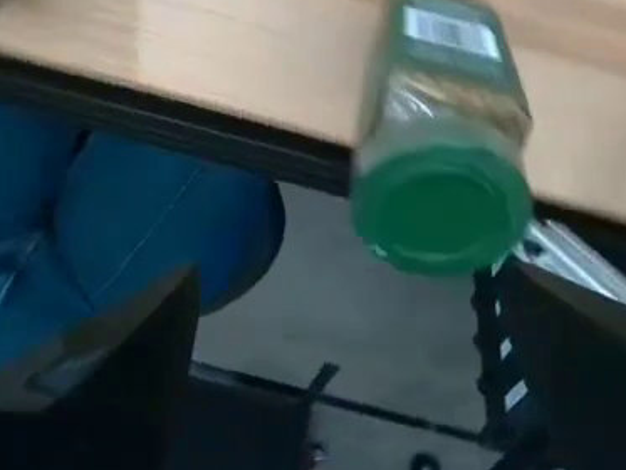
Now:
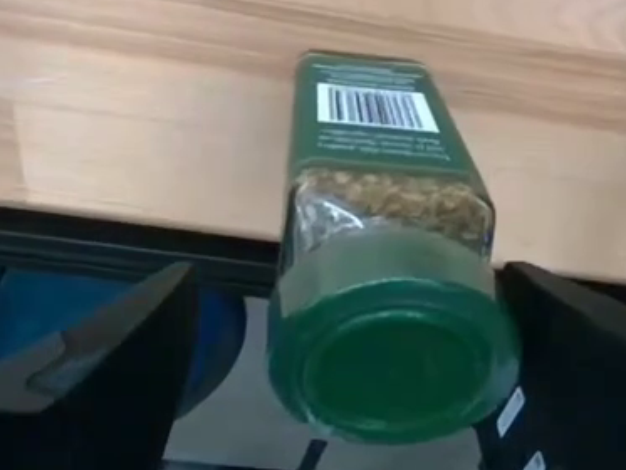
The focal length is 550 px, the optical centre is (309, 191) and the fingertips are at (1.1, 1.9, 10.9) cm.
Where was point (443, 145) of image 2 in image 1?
[502, 68]
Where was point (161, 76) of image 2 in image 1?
out of view
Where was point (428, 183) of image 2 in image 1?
[487, 94]
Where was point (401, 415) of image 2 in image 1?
[441, 247]
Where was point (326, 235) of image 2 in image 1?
[405, 119]
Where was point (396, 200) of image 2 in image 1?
[462, 103]
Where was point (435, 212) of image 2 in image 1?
[489, 117]
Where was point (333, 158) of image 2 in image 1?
[417, 64]
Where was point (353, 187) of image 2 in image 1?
[432, 88]
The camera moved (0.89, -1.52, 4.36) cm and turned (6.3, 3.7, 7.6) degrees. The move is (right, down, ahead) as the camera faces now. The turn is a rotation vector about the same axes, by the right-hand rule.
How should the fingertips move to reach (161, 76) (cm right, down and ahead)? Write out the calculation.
Same point in image 1: out of view, so can't triangulate
Estimated depth ~ 18.7 cm
Right of the camera = (x - centre x) * depth / focal length = (161 - 309) * 18.7 / 550 = -5.0 cm
Down from the camera = (y - centre y) * depth / focal length = (76 - 191) * 18.7 / 550 = -3.9 cm
From the fingertips = (right, down, depth) - fingertips = (-5.0, -3.9, 18.7) - (1.1, 1.9, 10.9) = (-6.1, -5.8, 7.8) cm
Would the fingertips close on that exact spot? no
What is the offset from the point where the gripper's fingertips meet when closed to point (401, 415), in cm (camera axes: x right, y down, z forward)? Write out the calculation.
Same point in image 1: (441, 247)
Lens distortion: small
Corrected for the turn = (441, 247) rotated by (-6.3, -3.7, -7.6) degrees = (416, 292)
Parallax in y = 292 - 415 = -123 px
Pixels from centre = 292 - 191 = 101 px
Depth = (focal length * move down - pixels from centre * move ahead) / parallax = (550 * (-1.52) - 101 * 4.36) / (-123) = (-836 - 440.36) / (-123) = -1276.36 / (-123) = 10.4 cm
Right of the camera = (x - centre x) * depth / focal length = (401 - 309) * 10.4 / 550 = 1.7 cm
Down from the camera = (y - centre y) * depth / focal length = (415 - 191) * 10.4 / 550 = 4.2 cm
From the fingertips = (right, down, depth) - fingertips = (1.7, 4.2, 10.4) - (1.1, 1.9, 10.9) = (0.6, 2.3, -0.5) cm
Would the fingertips close on that exact spot? no
